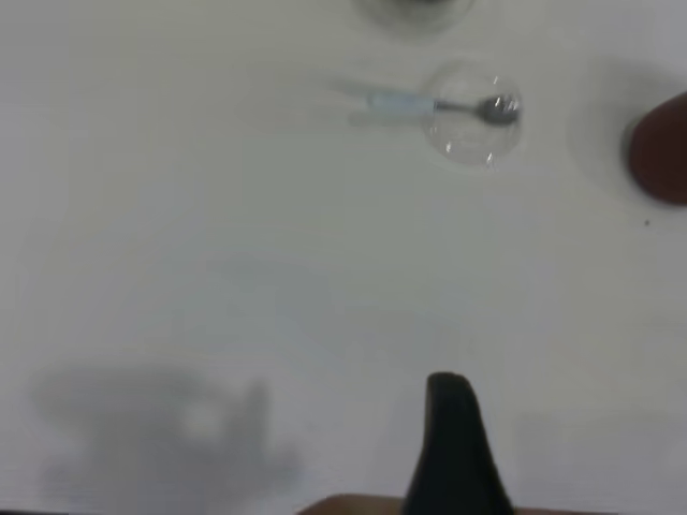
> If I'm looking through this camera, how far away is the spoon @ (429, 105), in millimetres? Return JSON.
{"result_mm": 528}
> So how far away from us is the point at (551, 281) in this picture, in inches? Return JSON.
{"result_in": 20.7}
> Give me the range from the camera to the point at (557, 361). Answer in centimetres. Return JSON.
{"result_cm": 51.4}
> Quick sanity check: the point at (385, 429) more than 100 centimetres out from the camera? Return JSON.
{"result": false}
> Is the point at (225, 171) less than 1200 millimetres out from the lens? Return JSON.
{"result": true}
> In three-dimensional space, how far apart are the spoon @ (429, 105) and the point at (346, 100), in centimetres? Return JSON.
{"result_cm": 6.9}
